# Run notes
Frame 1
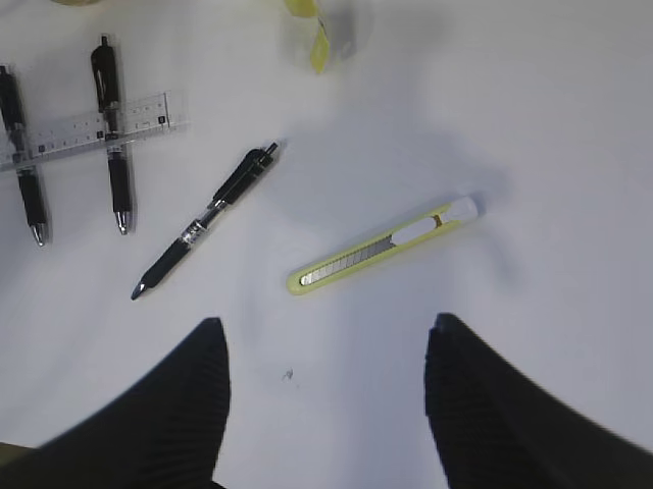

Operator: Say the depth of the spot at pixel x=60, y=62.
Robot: 0.388 metres
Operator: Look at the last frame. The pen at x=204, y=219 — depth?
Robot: 0.338 metres
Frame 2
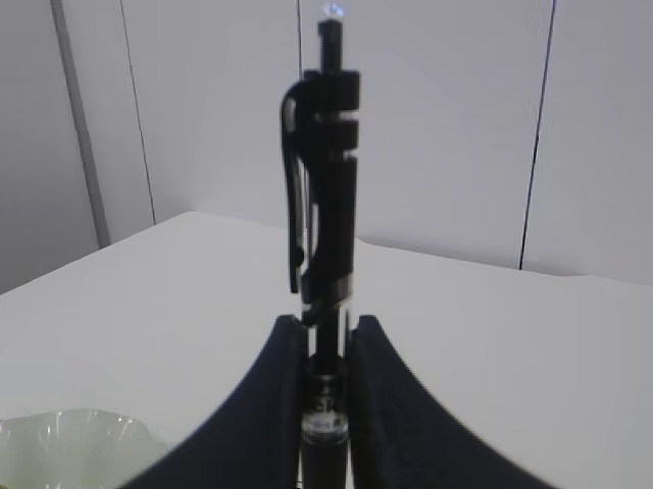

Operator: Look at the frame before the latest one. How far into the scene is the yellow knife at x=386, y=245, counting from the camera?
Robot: 0.305 metres
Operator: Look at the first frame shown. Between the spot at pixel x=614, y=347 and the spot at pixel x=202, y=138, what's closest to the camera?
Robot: the spot at pixel x=614, y=347
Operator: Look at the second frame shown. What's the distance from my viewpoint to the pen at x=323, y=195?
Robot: 0.097 metres
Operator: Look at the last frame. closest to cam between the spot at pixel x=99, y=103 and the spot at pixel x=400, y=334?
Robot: the spot at pixel x=400, y=334
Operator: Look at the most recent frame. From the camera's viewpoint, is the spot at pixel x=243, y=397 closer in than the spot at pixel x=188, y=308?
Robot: yes
